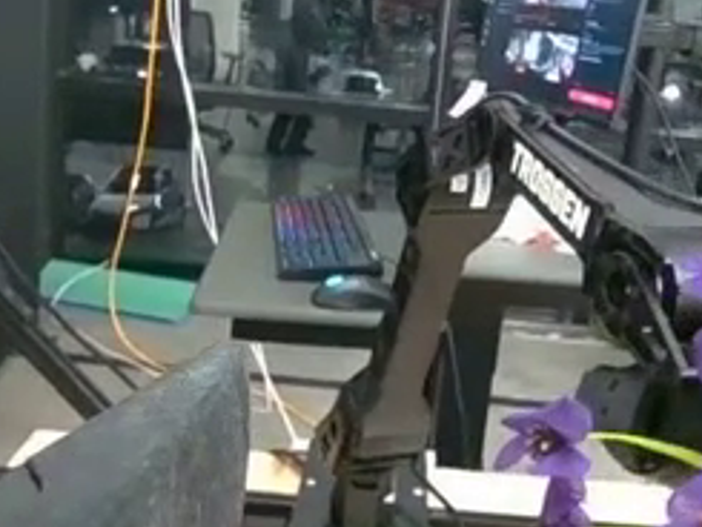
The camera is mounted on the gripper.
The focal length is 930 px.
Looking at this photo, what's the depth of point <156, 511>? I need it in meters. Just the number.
0.08
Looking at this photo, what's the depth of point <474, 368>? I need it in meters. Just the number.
1.32
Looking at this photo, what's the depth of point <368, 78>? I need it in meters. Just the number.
3.60
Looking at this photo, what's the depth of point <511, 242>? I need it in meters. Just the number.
1.40
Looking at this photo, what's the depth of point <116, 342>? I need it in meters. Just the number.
3.54
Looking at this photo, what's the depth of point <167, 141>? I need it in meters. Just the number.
3.67
